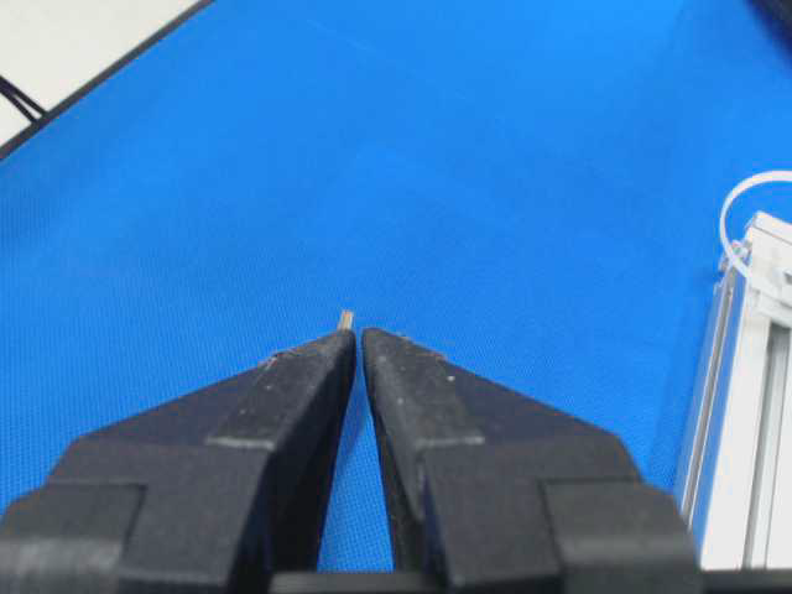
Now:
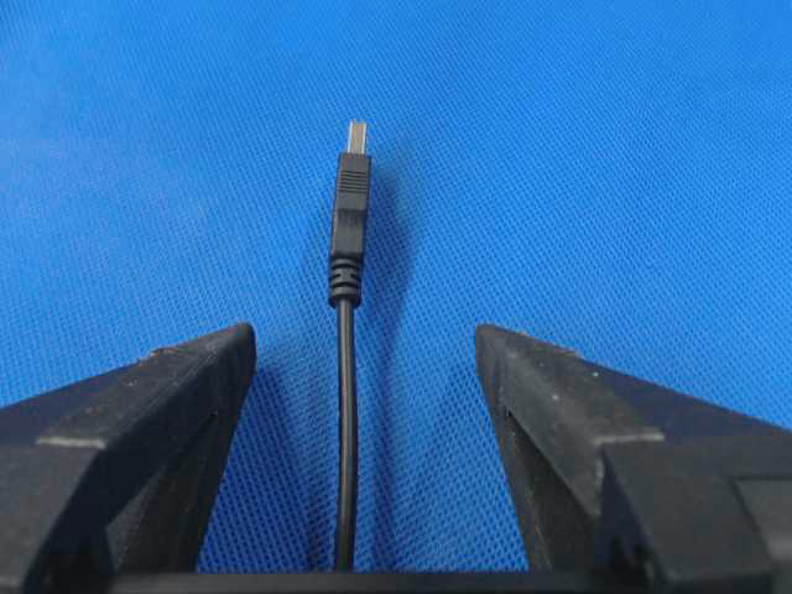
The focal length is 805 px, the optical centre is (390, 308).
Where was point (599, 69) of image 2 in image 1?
[522, 315]
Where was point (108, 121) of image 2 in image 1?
[164, 270]
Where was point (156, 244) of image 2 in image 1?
[185, 371]
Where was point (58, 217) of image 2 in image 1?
[116, 334]
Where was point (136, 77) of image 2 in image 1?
[191, 241]
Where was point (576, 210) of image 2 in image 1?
hidden
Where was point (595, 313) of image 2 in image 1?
hidden
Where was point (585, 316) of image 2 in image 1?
hidden
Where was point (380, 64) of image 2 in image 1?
[370, 274]
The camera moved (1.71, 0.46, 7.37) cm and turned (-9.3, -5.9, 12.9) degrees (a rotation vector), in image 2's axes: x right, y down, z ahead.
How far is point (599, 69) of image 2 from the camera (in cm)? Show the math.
In image 1: (522, 315)
Lens distortion: small
With the camera's turn undone = (522, 315) rotated by (9.3, 5.9, -12.9) degrees = (594, 142)
Disparity in y = 142 − 69 = 73 px
Pixels from centre = 142 − 308 = -166 px
Depth = (focal length × move down − pixels from centre × move ahead) / disparity = (805 × 0.46 − (-166) × 7.37) / 73 = (370.3 − (-1223.42)) / 73 = 1593.72 / 73 = 21.8 cm
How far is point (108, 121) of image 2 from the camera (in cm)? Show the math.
In image 1: (164, 270)
Lens distortion: small
With the camera's turn undone = (164, 270) rotated by (9.3, 5.9, -12.9) degrees = (231, 183)
Disparity in x = 231 − 108 = 123 px
Pixels from centre = 231 − 390 = -159 px
Depth = (focal length × move right − pixels from centre × move ahead) / disparity = (805 × 1.71 − (-159) × 7.37) / 123 = (1376.55 − (-1171.83)) / 123 = 2548.38 / 123 = 20.7 cm
